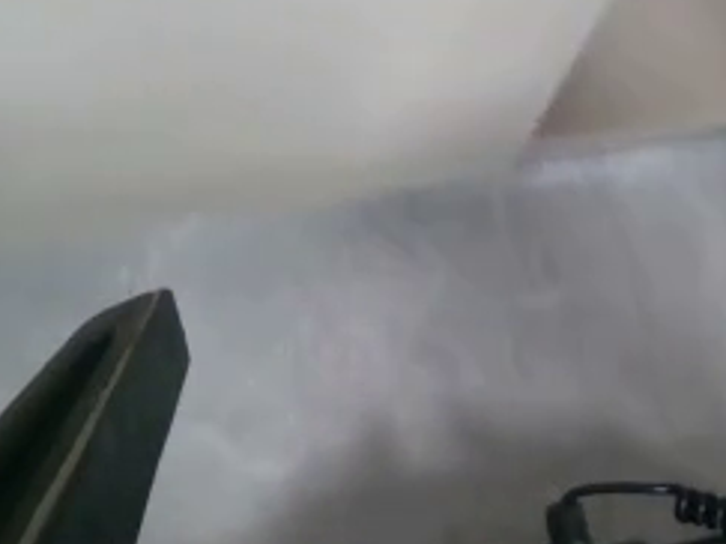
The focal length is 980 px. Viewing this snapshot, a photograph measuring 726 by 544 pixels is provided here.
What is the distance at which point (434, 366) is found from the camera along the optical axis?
0.81 metres

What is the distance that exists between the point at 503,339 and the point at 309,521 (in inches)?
8.74

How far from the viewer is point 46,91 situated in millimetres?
504

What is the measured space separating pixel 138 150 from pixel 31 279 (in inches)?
10.20

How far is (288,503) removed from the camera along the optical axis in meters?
0.77

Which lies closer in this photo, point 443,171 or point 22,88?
point 22,88

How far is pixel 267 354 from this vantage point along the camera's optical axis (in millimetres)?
800

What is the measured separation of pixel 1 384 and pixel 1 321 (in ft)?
0.16

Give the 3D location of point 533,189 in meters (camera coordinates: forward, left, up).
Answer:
(0.863, -0.153, 0.072)

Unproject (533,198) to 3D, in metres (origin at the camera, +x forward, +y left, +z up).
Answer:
(0.860, -0.153, 0.064)

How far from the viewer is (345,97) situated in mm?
570

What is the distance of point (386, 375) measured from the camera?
80.5 cm

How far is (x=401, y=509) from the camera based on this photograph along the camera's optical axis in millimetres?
777

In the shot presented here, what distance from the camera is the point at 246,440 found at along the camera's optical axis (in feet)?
2.56

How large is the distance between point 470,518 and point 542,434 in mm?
94

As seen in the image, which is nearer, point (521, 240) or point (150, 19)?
point (150, 19)

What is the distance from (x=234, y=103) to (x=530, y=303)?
0.37 m

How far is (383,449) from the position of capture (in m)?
0.79

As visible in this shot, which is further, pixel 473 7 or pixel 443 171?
pixel 443 171

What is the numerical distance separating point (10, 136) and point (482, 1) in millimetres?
256

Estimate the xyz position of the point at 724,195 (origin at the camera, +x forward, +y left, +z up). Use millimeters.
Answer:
(880, -336, 71)
